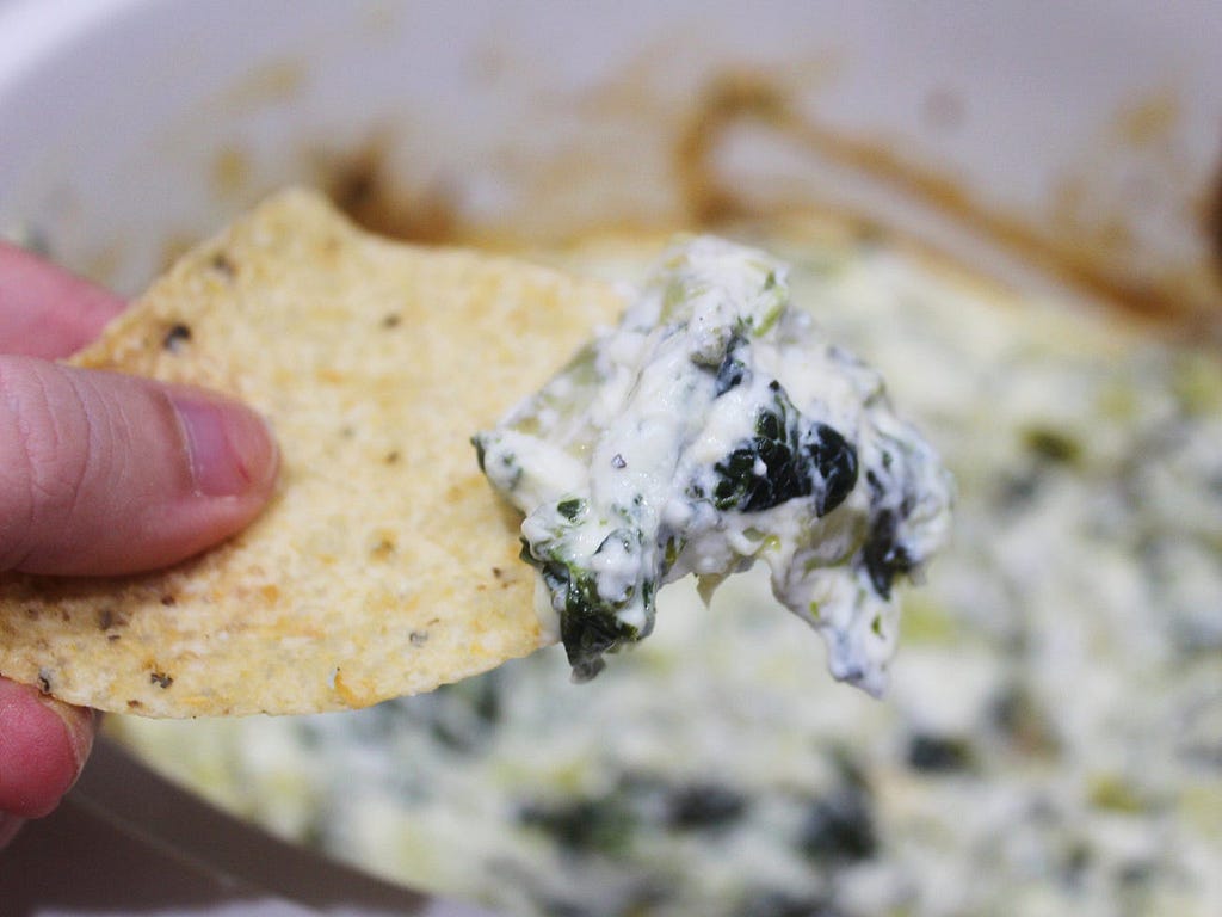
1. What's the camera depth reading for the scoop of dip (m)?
0.16 m
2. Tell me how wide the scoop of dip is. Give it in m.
0.04 m
